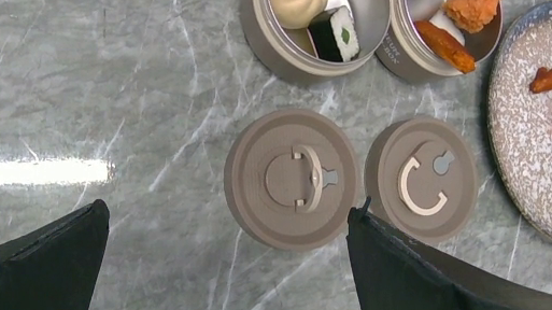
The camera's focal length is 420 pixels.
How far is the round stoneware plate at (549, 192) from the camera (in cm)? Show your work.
Physical size ≈ 23.6 cm
Edge pixels: (538, 5), (538, 229)
Apparent size = 229 - 5 = 224 px
Depth = focal length * physical size / apparent size = 420 * 23.6 / 224 = 44.2 cm
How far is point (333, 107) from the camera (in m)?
0.38
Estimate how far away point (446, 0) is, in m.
0.40
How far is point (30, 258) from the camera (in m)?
0.10
